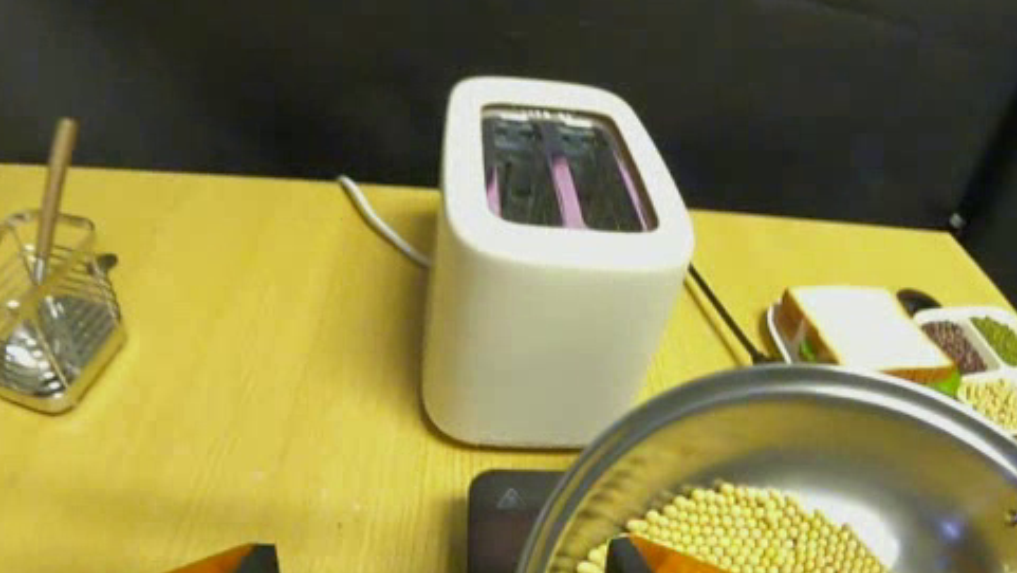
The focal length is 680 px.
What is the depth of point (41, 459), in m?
0.345
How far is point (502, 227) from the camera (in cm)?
29.9
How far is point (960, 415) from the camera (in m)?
0.236
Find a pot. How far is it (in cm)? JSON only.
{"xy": [815, 442], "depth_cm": 26.4}
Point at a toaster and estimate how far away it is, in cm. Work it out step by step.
Location: (561, 227)
Opposite edges: (435, 255), (681, 279)
Size in the image = sqrt((681 - 435)^2 + (279 - 255)^2) = 247 px
Physical size ≈ 11.7 cm
Depth = focal length * physical size / size in the image = 680 * 11.7 / 247 = 32.2 cm
